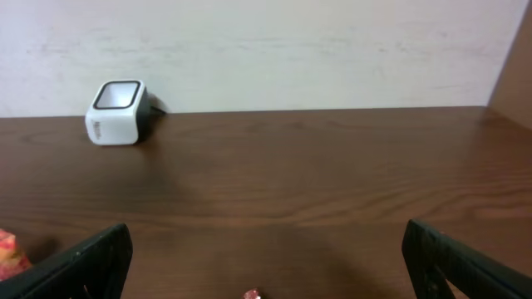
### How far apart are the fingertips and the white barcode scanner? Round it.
approximately 45 centimetres

